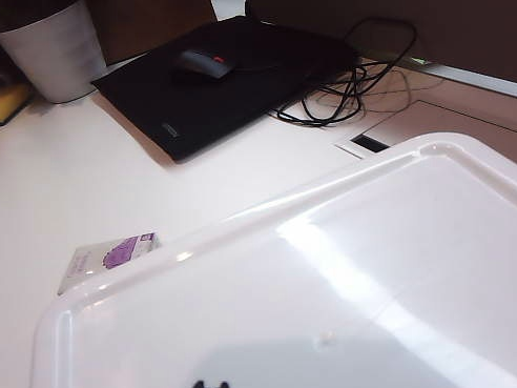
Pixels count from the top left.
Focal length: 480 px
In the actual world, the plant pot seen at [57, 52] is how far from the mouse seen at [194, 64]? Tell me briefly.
About 26.0 centimetres.
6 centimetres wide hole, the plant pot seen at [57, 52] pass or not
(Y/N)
N.
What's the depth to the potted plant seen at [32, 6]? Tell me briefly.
Around 71.9 centimetres.
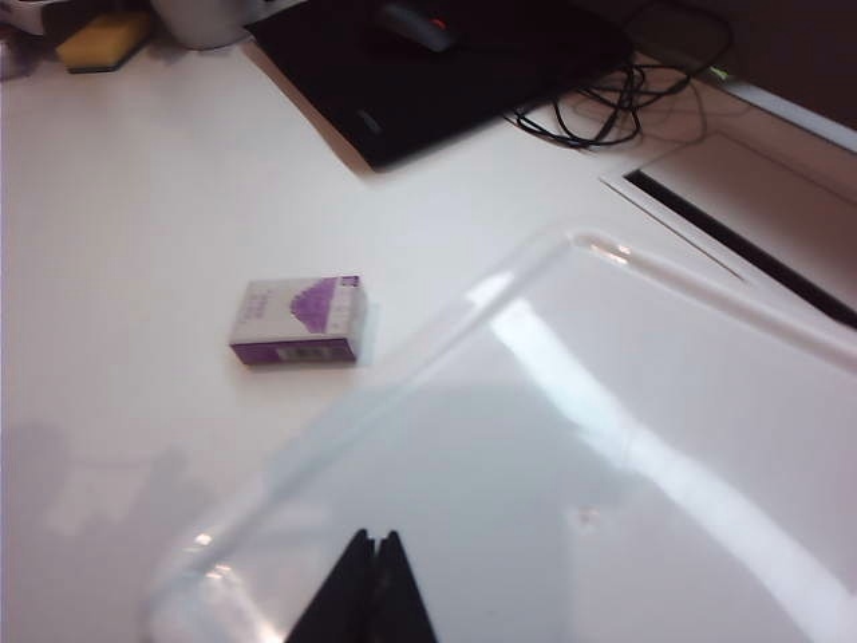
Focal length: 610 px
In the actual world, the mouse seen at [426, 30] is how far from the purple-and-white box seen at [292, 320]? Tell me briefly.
About 35.4 centimetres.
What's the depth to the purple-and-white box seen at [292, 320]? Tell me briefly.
Around 36.9 centimetres.
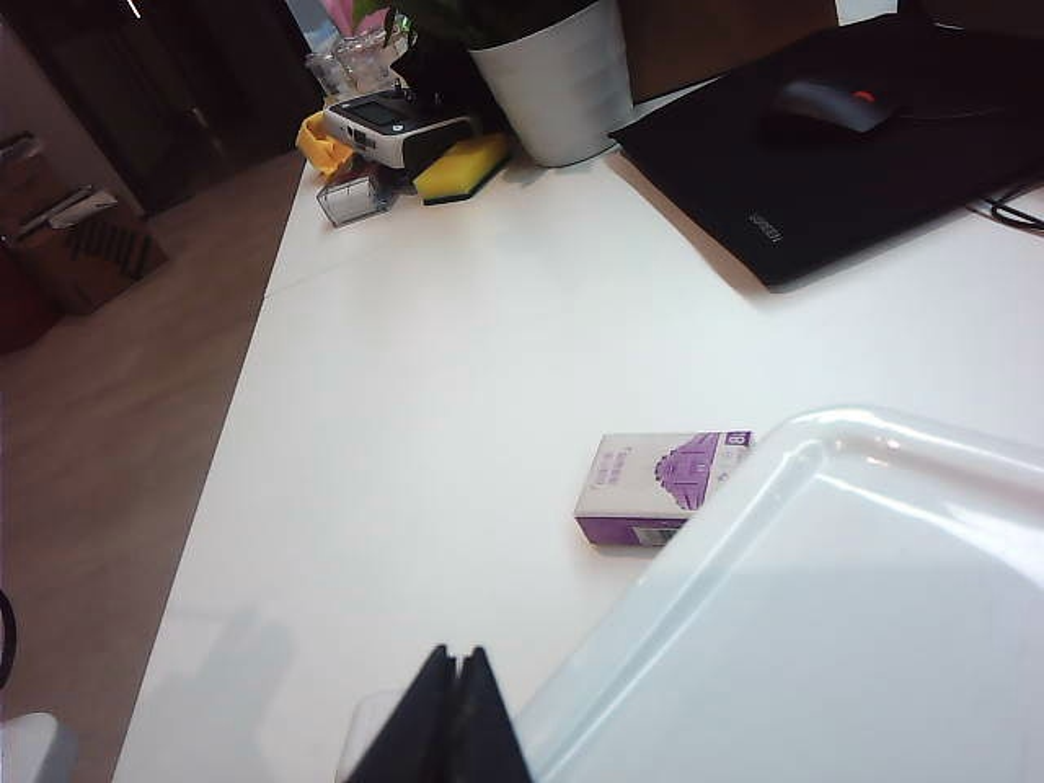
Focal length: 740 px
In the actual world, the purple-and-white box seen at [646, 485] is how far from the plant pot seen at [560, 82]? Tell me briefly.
About 50.9 centimetres.
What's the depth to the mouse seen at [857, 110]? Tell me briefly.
Around 52.3 centimetres.
